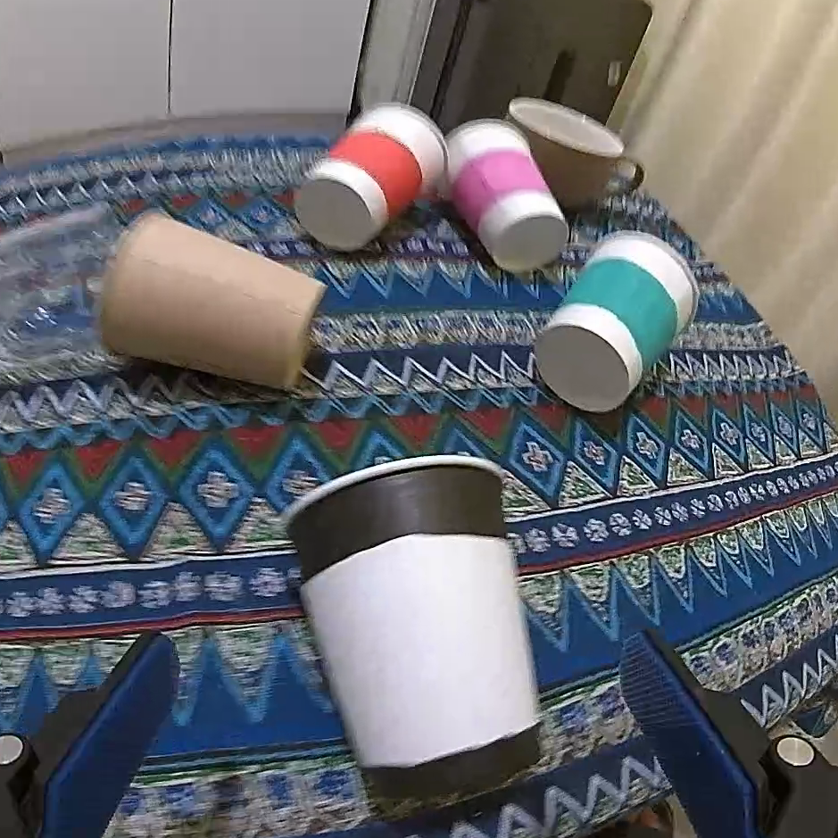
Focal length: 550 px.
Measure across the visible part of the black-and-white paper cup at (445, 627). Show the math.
Actual size ≈ 6.3 cm
Endpoints: (316, 651), (524, 614)
Apparent size = sqrt((524 - 316)^2 + (651 - 614)^2) = 211 px
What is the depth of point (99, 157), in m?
0.336
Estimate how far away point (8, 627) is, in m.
0.164
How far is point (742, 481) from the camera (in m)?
0.279
